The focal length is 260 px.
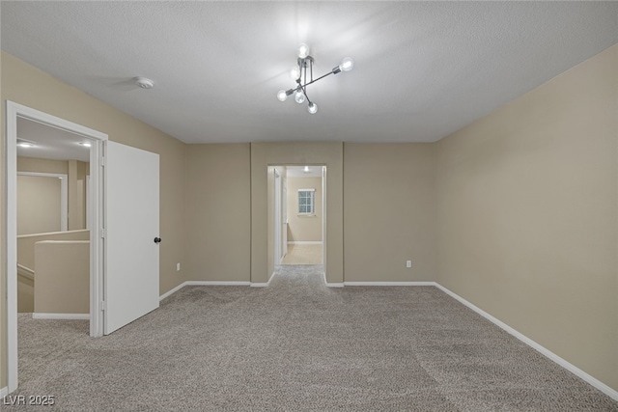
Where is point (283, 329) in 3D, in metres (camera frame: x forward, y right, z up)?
(2.88, -0.28, -1.37)

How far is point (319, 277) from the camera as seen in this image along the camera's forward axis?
5.07 metres

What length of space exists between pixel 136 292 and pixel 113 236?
2.55 feet

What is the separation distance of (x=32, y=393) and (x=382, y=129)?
14.3 feet

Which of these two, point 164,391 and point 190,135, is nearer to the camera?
point 164,391

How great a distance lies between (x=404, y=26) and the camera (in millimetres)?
1576

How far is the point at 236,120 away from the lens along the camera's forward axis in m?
3.31

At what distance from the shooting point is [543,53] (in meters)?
1.85

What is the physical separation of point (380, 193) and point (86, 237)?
514cm

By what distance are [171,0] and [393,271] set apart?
4.46 metres

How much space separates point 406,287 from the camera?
4410 millimetres

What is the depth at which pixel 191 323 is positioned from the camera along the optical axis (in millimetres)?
3023

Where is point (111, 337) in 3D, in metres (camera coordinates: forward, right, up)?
(2.69, -2.05, -1.36)

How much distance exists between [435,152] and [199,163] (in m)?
4.14

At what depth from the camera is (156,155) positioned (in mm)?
3496

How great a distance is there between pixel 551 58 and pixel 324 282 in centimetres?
403

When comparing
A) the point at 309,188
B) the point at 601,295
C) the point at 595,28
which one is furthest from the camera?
the point at 309,188

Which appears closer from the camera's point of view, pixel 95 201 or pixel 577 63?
pixel 577 63

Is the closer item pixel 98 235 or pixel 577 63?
pixel 577 63

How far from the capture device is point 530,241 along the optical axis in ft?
8.22

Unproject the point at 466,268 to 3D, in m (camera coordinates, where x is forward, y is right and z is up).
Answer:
(3.56, 2.17, -0.86)

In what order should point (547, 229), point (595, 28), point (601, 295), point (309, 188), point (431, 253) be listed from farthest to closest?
point (309, 188), point (431, 253), point (547, 229), point (601, 295), point (595, 28)

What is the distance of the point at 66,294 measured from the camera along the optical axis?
3168mm
